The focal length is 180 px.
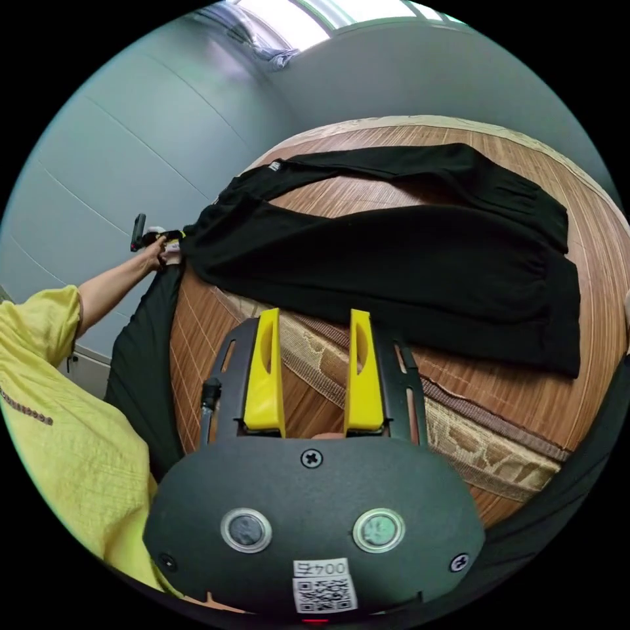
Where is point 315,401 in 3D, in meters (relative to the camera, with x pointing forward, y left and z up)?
(0.173, 0.001, -0.080)

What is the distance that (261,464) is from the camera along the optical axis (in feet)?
0.139

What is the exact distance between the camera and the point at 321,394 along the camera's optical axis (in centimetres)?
17.1

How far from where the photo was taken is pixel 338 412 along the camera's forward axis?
160mm

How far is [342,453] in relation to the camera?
46 millimetres

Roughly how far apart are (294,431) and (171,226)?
5.631ft

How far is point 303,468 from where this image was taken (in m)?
0.042

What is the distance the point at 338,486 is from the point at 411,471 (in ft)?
0.073

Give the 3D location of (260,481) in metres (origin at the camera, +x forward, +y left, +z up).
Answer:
(0.039, 0.016, -0.045)

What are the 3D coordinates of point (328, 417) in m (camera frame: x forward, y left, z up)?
(0.163, -0.011, -0.093)

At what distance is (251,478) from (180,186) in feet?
5.901

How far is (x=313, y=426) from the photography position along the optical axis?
6.58 inches

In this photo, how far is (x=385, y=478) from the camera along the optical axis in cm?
3.9

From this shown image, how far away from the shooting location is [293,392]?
0.611ft

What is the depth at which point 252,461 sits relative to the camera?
43 millimetres
